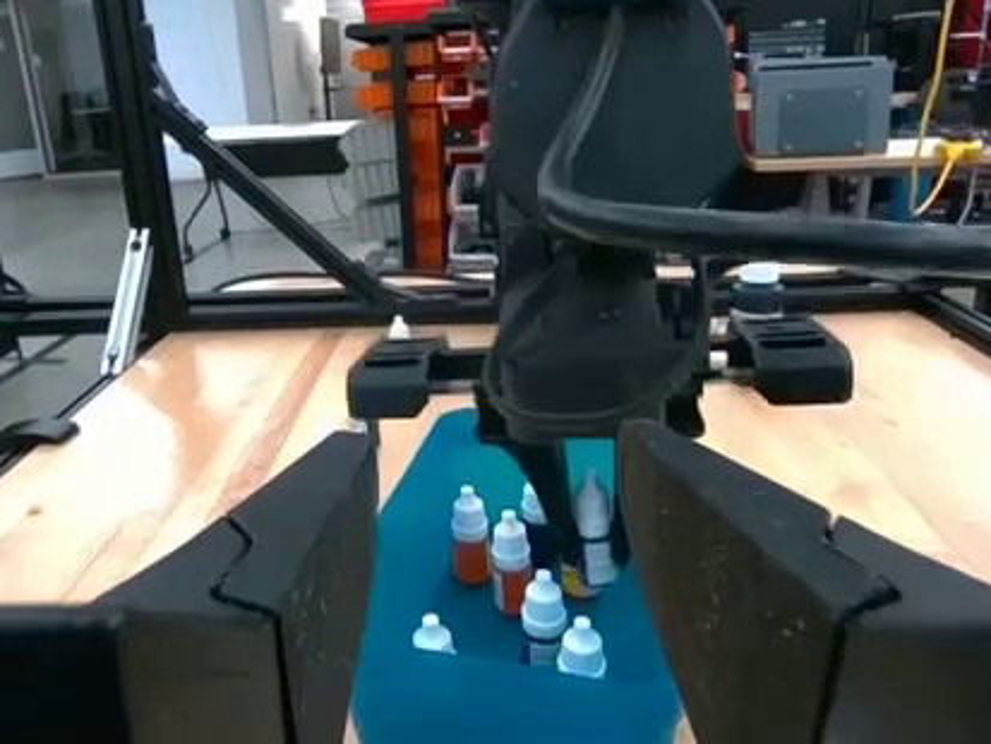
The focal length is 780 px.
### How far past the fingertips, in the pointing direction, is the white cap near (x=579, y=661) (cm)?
12.9 cm

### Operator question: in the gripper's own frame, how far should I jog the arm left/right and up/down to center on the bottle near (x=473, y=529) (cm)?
right: 0.9 cm, down: 17.6 cm

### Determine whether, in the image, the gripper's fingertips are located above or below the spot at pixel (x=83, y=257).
below

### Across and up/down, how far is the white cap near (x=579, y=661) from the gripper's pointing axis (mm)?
right: 44 mm, down: 166 mm

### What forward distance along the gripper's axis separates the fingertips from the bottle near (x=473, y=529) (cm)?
22.4 cm

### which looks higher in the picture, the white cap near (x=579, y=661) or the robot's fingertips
the robot's fingertips

